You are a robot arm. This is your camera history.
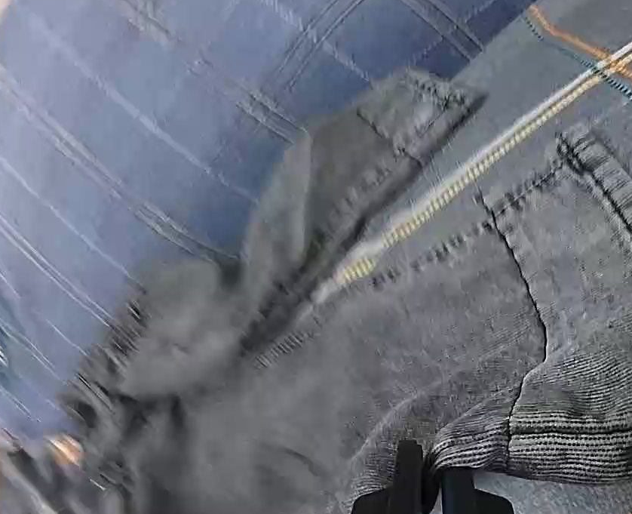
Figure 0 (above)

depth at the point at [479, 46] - 32.9cm
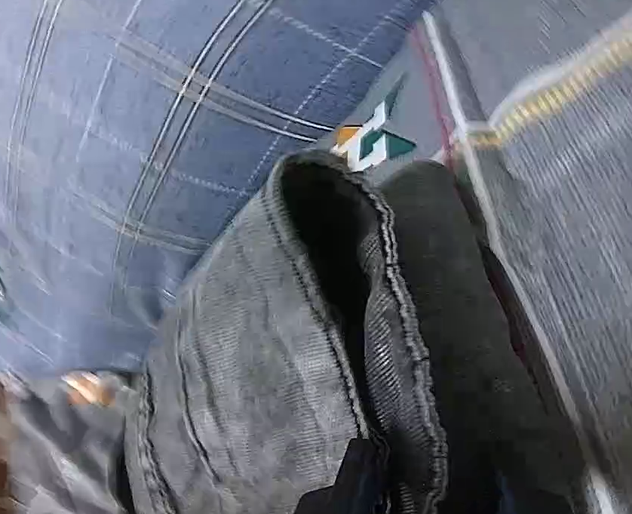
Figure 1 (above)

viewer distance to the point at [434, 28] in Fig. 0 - 33.2cm
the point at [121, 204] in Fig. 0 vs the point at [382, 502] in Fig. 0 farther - the point at [121, 204] in Fig. 0
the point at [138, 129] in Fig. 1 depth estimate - 35.4cm
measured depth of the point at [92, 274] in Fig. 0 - 49.2cm
